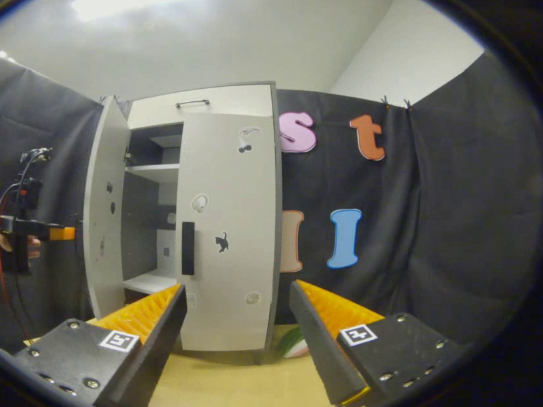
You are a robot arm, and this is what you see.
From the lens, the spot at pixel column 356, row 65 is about 166.0 centimetres away.
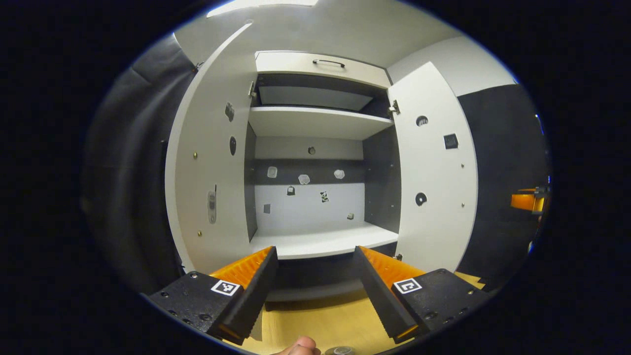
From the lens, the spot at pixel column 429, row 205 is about 32.2 centimetres away.
